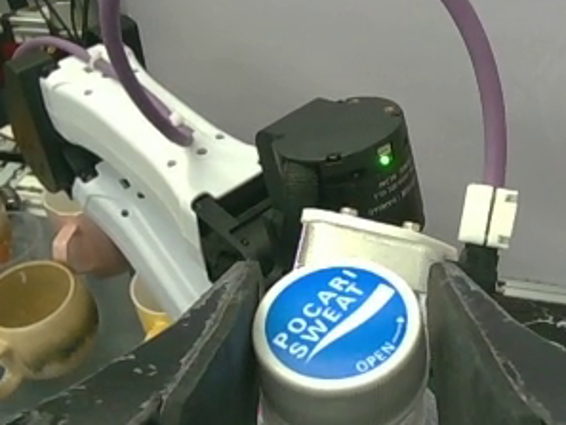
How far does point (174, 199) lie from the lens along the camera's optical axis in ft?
1.40

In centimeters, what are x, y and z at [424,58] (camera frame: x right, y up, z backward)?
(13.3, 14.6, -69.1)

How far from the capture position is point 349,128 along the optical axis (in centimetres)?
29.8

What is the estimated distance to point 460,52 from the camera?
67.3 centimetres

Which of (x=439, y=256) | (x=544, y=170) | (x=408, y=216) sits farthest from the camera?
(x=544, y=170)

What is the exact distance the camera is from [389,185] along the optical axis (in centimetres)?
29.3

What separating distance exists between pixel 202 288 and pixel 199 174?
0.12m

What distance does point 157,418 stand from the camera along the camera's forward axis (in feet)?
0.25

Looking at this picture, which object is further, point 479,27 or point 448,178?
point 448,178

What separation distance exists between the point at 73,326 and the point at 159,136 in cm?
33.2

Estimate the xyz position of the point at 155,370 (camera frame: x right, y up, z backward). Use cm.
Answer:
(-1.5, -1.9, -9.3)

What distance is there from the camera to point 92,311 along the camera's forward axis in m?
0.74

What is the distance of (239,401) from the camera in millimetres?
112

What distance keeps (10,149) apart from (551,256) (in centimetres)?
72.5

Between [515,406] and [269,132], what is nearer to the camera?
[515,406]

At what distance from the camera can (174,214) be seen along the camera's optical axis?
438 millimetres

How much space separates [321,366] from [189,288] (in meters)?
0.41

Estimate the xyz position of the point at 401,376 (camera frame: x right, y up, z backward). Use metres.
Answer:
(0.020, -0.027, -0.123)

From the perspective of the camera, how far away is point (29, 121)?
1.718 feet

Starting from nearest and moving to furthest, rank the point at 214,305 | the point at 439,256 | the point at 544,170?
the point at 214,305 → the point at 439,256 → the point at 544,170

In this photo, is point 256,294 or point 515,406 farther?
point 256,294

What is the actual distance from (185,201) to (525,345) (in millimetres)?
331

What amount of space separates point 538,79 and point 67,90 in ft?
1.36
